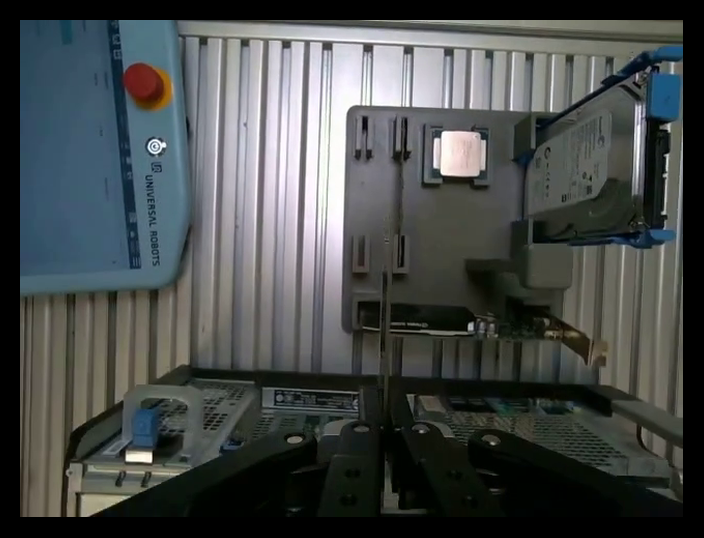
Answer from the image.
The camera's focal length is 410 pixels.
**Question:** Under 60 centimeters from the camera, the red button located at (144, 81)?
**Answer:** yes

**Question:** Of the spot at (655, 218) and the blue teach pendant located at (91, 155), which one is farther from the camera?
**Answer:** blue teach pendant located at (91, 155)

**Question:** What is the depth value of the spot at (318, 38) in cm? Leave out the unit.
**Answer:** 39

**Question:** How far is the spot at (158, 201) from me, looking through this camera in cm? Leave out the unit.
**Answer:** 36

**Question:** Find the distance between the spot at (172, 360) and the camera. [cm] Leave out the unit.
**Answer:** 39

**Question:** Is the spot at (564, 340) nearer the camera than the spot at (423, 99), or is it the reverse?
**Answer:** spot at (564, 340)

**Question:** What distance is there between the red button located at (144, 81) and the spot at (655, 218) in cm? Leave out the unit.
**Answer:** 38

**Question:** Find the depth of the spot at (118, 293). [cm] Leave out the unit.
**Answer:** 39

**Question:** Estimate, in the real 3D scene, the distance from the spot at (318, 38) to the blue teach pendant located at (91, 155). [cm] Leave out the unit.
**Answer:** 24

